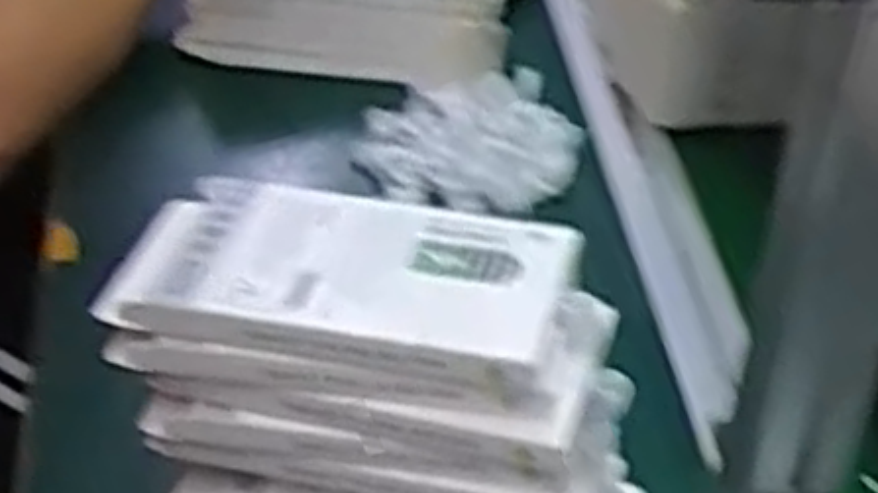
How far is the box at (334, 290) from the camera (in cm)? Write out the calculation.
Endpoints: (115, 268), (554, 357)
True span: about 15.2 cm
Span in the image = sqrt((554 - 115)^2 + (357 - 268)^2) = 448 px
Focal length: about 1470 px
Distance from the camera = focal length * true span / span in the image = 1470 * 15.2 / 448 = 49.9 cm
